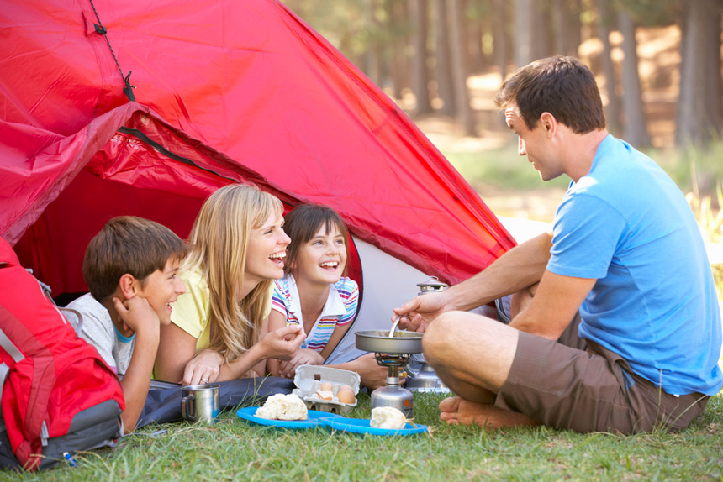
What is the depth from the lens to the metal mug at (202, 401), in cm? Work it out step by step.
Edges: (207, 384), (208, 423)
True span across the line of sight ≈ 14.3 cm
Apparent span = √((208 − 207)² + (423 − 384)²) = 39 px
Focal length ≈ 760 px
Distance from the camera = focal length × true span ÷ apparent span = 760 × 14.3 ÷ 39 = 278.7 cm
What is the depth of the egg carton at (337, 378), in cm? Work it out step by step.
Edges: (293, 380), (358, 392)
True span across the line of sight ≈ 27.6 cm
Apparent span = √((358 − 293)² + (392 − 380)²) = 66 px
Distance from the camera = focal length × true span ÷ apparent span = 760 × 27.6 ÷ 66 = 317.8 cm
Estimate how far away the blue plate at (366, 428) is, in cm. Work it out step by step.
Edges: (324, 423), (427, 432)
True span across the line of sight ≈ 35.5 cm
Apparent span = √((427 − 324)² + (432 − 423)²) = 103 px
Distance from the camera = focal length × true span ÷ apparent span = 760 × 35.5 ÷ 103 = 261.9 cm
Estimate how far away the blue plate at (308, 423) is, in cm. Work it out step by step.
Edges: (236, 411), (341, 417)
True span across the line of sight ≈ 36.9 cm
Apparent span = √((341 − 236)² + (417 − 411)²) = 105 px
Distance from the camera = focal length × true span ÷ apparent span = 760 × 36.9 ÷ 105 = 267.1 cm
